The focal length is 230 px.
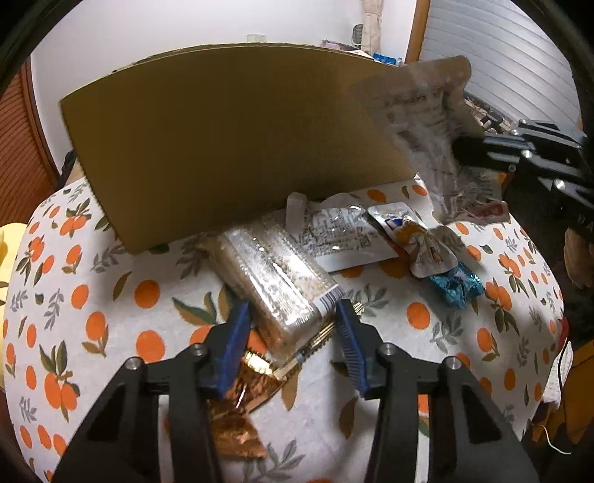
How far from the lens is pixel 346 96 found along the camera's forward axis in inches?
4.68

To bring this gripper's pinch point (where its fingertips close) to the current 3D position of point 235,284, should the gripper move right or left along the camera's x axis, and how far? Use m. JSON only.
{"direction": "left", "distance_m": 0.032}

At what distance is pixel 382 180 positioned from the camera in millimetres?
216

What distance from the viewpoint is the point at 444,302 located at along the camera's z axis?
5.59 inches

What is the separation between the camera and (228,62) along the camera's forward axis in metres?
0.076

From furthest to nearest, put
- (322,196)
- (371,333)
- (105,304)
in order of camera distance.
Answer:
(322,196), (105,304), (371,333)

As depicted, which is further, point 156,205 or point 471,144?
point 156,205

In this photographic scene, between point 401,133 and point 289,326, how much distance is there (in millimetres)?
122

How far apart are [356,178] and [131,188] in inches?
6.97

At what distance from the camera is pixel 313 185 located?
177mm

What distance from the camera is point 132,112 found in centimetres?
7.1

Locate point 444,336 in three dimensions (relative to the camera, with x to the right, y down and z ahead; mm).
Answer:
(103, 62, 125)

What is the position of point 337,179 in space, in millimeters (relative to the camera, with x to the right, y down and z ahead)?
(35, -57, 184)

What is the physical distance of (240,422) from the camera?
7.5 centimetres

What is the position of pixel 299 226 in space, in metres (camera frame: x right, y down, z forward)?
(0.003, -0.014, 0.160)

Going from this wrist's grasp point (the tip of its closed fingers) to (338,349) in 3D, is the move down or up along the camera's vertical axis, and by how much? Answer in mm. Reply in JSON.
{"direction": "down", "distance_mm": 23}

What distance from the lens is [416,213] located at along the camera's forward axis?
0.201 meters

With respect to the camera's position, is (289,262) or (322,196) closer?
(289,262)

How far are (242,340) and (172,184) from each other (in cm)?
9.4

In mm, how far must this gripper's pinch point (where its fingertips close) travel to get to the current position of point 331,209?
71

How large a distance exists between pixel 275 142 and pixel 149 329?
0.136 m

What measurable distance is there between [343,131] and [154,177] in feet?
0.412

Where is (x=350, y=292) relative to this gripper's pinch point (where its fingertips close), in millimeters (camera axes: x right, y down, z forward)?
(35, -5, 11)

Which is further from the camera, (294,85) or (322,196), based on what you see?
(322,196)

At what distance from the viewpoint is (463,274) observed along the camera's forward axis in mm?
145

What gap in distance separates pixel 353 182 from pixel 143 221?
0.567 feet

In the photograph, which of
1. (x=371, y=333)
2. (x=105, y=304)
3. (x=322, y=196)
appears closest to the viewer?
(x=371, y=333)
